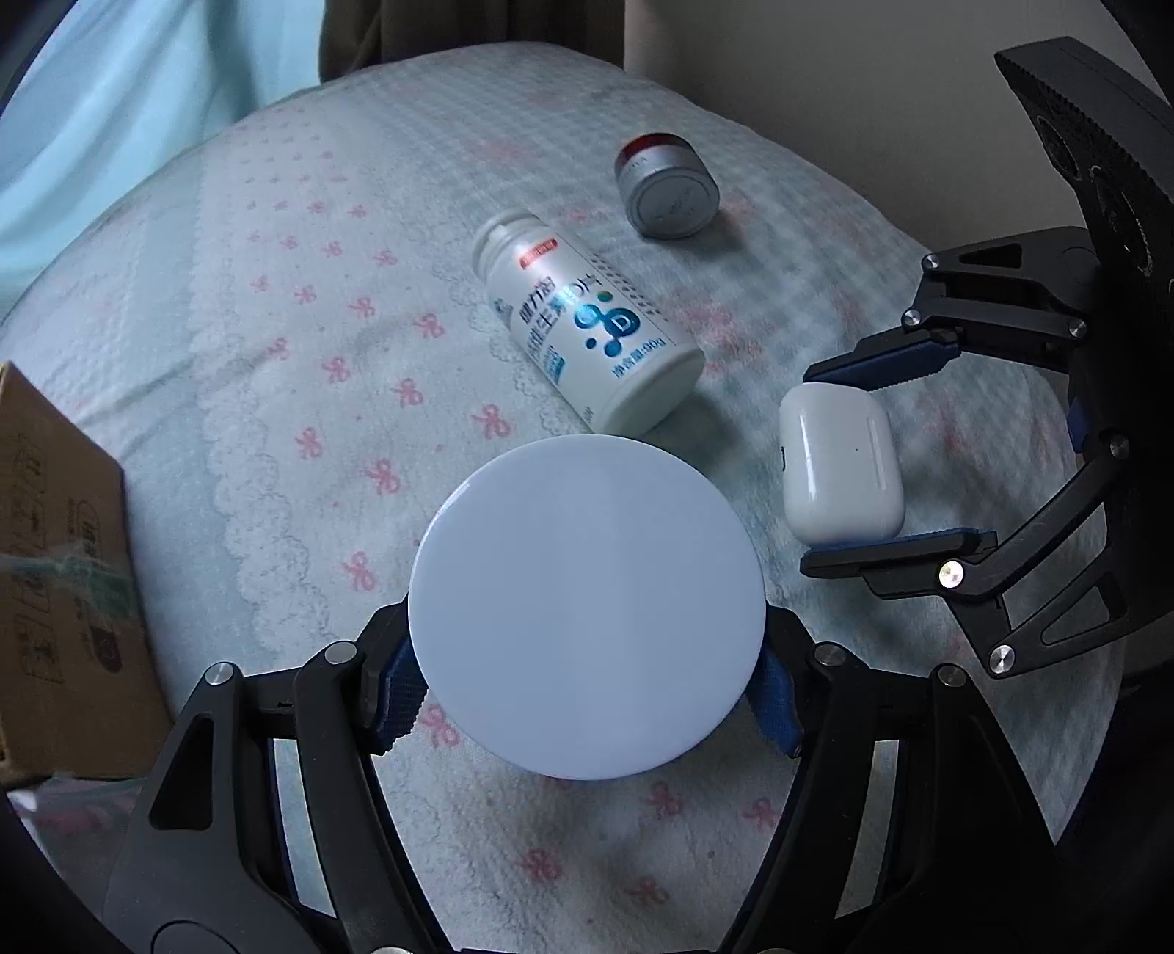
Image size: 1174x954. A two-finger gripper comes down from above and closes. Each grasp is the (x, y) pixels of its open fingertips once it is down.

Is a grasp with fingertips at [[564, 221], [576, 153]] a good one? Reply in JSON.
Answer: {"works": false, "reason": "misses"}

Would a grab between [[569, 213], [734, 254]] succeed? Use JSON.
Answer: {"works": false, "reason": "misses"}

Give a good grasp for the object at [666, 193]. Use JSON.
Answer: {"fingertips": [[591, 179], [734, 214]]}

